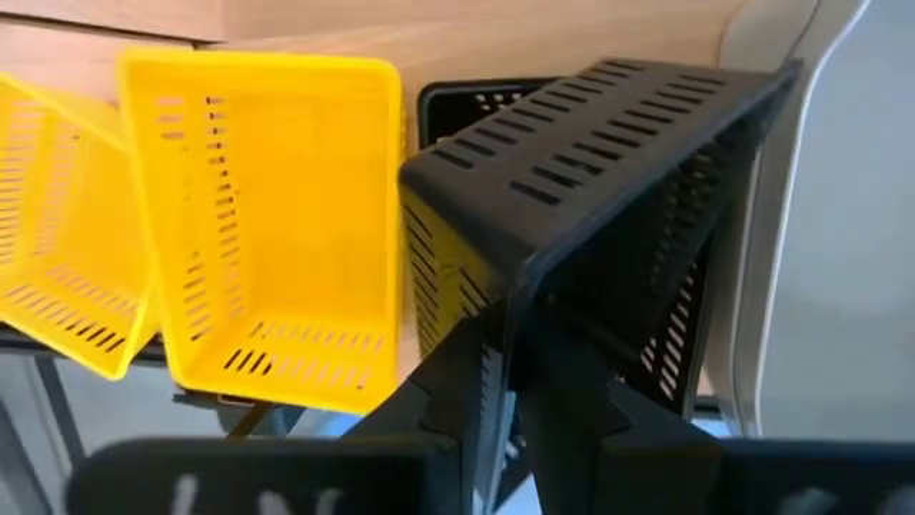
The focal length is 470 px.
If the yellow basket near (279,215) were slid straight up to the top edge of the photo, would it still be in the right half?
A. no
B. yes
A
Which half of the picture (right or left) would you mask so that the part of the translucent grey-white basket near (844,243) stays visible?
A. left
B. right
A
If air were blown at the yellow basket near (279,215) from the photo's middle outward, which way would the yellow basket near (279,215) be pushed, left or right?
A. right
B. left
B
